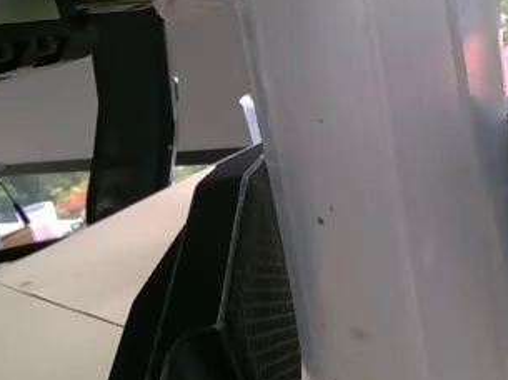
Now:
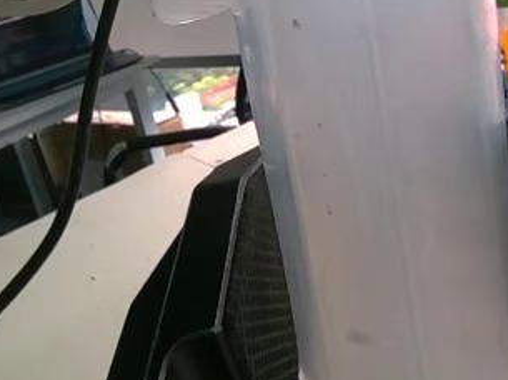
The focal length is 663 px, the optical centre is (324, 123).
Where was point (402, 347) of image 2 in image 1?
moved
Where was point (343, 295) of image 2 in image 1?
moved
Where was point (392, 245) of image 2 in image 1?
moved
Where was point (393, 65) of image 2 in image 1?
moved
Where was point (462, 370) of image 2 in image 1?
moved
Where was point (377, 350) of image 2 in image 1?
moved
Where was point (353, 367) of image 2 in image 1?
moved
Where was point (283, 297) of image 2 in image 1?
on the gripper
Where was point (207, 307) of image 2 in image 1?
on the gripper
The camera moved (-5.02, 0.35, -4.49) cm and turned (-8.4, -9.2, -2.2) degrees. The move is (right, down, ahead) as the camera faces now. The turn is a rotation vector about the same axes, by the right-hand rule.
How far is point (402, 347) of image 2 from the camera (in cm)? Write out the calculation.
Match in image 1: it moved, so can't triangulate
Estimated depth ≈ 8.5 cm
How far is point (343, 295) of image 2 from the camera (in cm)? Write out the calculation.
Match in image 1: it moved, so can't triangulate
Estimated depth ≈ 8.4 cm
